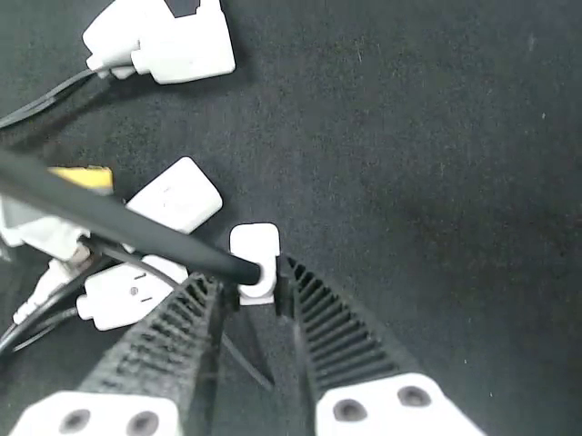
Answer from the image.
Along the camera's viewing axis, pixel <471, 357> is 212 mm out.
In the depth comparison of pixel <349, 231> and pixel <163, 340>, the closer one is pixel <163, 340>.
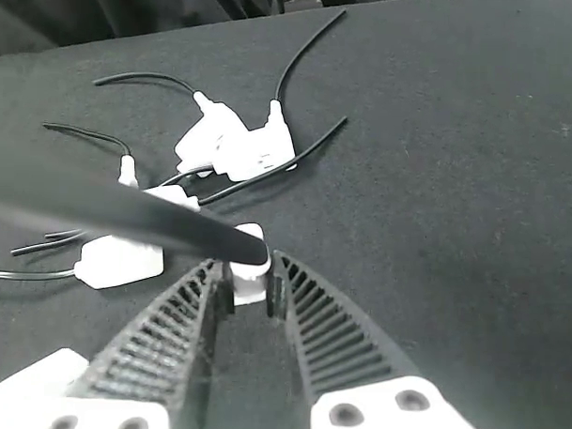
Along the camera's viewing axis, pixel <339, 191> is 283 mm out.
In the depth comparison of pixel <556, 411> and pixel <70, 152>, the closer one is pixel <556, 411>.
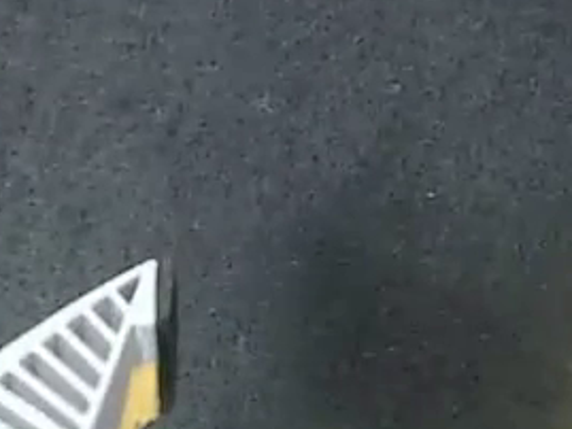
Along the camera's viewing axis, pixel <207, 170> is 159 mm out.
In the depth comparison of pixel <449, 24> and pixel <64, 330>, the closer one is pixel <64, 330>.
